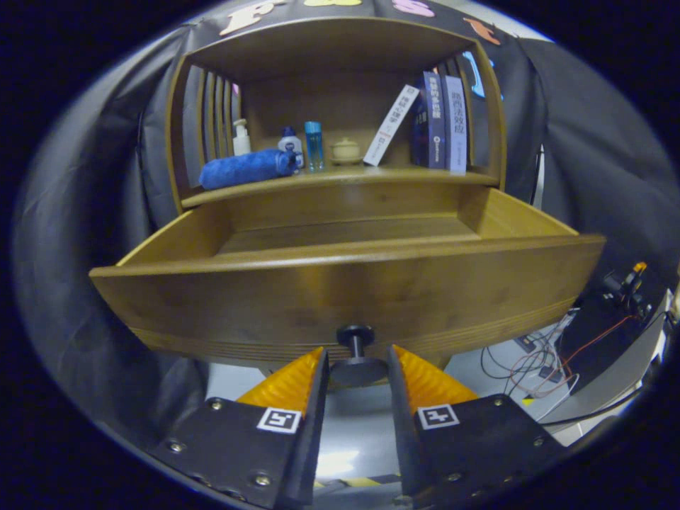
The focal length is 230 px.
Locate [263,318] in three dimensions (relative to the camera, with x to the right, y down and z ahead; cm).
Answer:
(-5.2, 4.8, 14.5)

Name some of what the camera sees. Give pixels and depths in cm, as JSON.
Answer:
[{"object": "wooden cabinet", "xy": [338, 106], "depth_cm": 52.1}, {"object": "knob", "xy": [355, 350], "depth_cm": 13.3}]

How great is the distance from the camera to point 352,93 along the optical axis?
498 millimetres

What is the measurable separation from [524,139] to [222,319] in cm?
113.5

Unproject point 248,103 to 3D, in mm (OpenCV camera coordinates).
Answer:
(-277, -507, 490)

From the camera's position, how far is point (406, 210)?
449mm

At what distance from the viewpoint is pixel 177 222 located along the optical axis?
26.6cm

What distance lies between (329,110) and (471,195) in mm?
462

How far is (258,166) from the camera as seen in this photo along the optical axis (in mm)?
346

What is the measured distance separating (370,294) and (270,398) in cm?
8.6

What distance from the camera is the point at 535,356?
671 millimetres

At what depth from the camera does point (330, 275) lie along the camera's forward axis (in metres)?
0.127

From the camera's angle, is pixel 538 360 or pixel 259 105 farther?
pixel 538 360

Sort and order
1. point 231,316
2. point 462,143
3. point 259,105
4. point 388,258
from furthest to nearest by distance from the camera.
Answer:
point 259,105 > point 462,143 > point 231,316 > point 388,258

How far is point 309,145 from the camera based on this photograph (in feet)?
1.685

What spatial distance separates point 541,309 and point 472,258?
0.419 ft

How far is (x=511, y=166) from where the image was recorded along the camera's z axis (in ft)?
2.233

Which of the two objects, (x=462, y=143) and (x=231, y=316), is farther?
(x=462, y=143)
